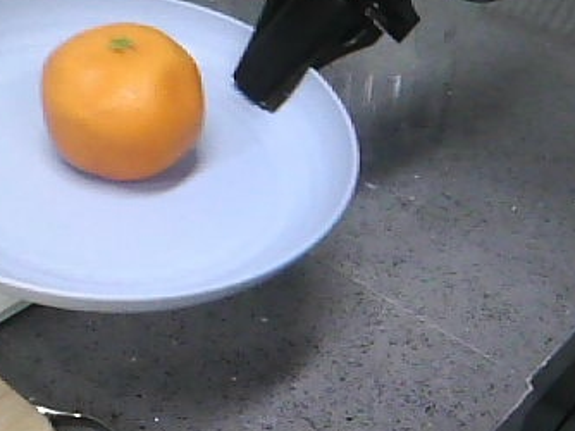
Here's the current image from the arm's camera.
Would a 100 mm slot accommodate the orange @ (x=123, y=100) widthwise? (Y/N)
Y
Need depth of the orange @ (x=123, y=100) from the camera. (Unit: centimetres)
36.5 cm
